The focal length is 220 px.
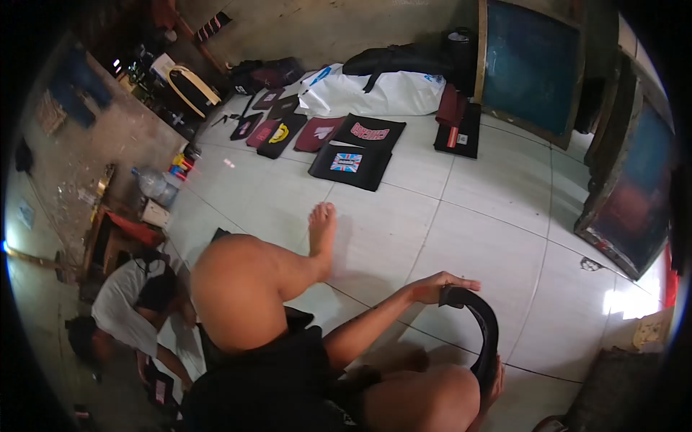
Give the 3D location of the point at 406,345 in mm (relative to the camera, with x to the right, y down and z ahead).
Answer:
(171, 354, 534)

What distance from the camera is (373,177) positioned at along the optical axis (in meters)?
0.780

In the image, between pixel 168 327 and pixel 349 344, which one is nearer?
pixel 349 344

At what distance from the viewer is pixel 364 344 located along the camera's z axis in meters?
0.379

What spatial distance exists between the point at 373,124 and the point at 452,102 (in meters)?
0.354

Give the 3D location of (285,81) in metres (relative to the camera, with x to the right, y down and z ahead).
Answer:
(-0.416, -0.948, 1.275)

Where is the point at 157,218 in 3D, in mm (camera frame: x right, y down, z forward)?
(-1351, -7, 1165)

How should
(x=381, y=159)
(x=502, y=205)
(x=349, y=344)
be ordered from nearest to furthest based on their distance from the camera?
(x=349, y=344), (x=502, y=205), (x=381, y=159)

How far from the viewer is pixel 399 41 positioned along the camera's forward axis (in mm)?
840

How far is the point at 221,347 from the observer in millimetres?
216

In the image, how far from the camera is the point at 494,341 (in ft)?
1.004

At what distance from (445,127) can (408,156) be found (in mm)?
201

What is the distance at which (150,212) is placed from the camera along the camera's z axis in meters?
1.110

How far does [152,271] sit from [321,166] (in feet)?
3.020

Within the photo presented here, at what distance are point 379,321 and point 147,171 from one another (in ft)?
6.104

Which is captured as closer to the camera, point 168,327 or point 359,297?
point 359,297

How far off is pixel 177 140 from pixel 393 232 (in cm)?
168.4

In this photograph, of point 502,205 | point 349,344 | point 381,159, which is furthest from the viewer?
point 381,159

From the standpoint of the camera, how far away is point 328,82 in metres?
0.924

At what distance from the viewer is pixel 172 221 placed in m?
1.232

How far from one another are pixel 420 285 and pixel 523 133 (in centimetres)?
75.6

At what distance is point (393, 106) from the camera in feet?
2.714

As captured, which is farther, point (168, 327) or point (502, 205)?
point (168, 327)
